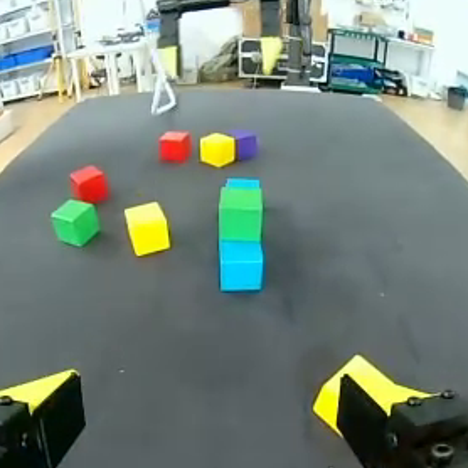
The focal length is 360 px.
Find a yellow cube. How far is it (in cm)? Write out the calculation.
Pixel: (147, 223)
Endpoints: (142, 206), (154, 252)
Span in pixels = sqrt((154 - 142)^2 + (252 - 206)^2) = 48 px
Real span ≈ 4.0 cm
Depth = focal length * real span / span in pixels = 360 * 4.0 / 48 = 30.0 cm
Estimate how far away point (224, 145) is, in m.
0.412
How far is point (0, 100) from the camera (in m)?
3.803
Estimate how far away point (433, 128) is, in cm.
295.9
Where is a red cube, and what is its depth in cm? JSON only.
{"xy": [90, 184], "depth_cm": 35.1}
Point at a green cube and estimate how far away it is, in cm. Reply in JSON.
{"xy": [74, 221], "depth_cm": 29.1}
